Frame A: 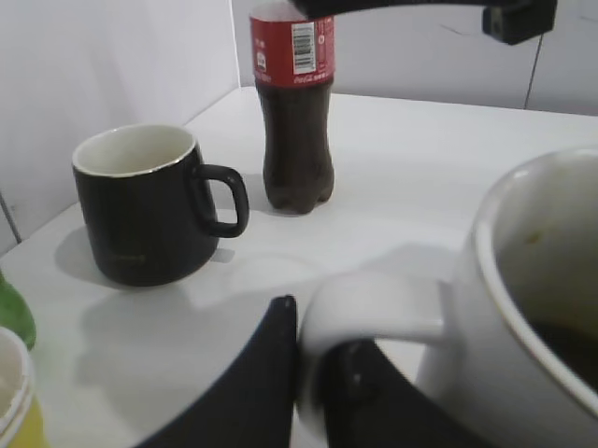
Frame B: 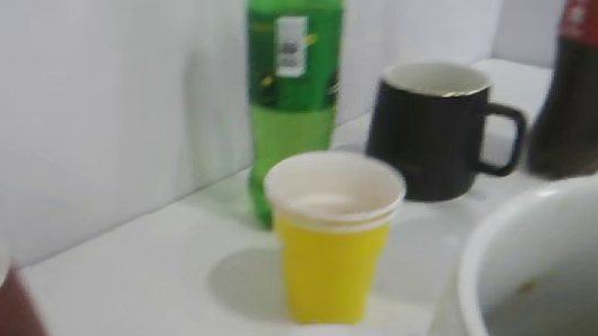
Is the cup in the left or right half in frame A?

Left

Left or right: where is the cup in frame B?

Right

